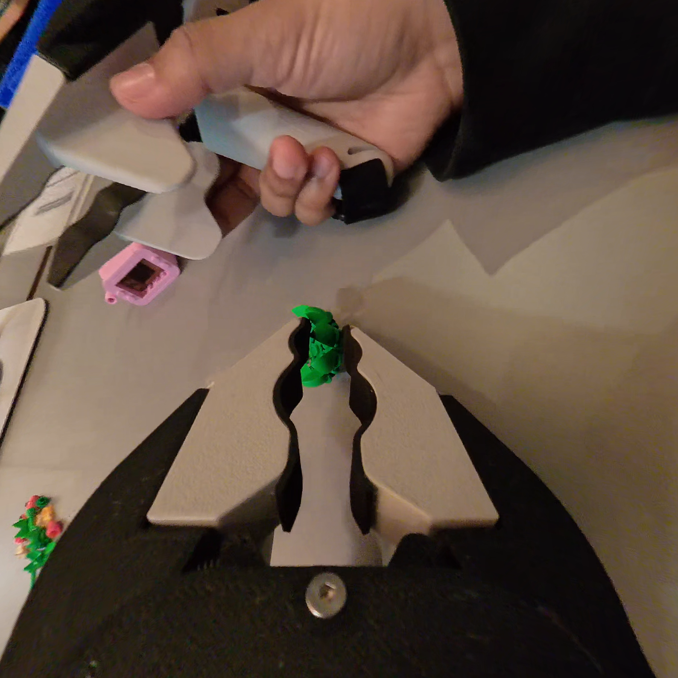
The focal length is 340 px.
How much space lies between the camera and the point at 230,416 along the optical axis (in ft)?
0.279

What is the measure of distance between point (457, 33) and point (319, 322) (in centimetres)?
10.9

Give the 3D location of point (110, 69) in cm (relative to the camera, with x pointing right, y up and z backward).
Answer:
(-8.3, 9.7, -13.0)

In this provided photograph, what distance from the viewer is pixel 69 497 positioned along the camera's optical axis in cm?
23.8

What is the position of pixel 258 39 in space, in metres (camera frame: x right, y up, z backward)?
(-0.029, 0.106, -0.130)

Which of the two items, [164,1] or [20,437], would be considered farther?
[20,437]

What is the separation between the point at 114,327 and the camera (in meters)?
0.289

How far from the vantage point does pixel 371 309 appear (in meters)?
0.173

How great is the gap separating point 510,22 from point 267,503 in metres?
0.162

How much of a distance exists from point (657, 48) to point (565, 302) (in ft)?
0.272

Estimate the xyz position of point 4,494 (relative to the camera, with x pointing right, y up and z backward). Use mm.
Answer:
(-291, -137, -284)

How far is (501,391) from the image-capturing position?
0.132 meters

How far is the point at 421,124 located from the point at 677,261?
112 millimetres

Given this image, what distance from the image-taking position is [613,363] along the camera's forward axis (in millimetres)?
119

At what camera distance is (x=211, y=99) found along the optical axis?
6.15 inches

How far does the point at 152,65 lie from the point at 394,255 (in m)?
0.120

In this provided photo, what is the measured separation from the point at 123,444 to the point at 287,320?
5.90 inches

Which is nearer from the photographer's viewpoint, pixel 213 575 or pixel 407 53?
pixel 213 575

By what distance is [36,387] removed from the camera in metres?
0.322

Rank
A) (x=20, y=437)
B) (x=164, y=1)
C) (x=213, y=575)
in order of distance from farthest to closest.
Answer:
(x=20, y=437) → (x=164, y=1) → (x=213, y=575)

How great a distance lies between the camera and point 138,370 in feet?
0.821

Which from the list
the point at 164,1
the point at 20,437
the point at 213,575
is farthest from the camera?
the point at 20,437
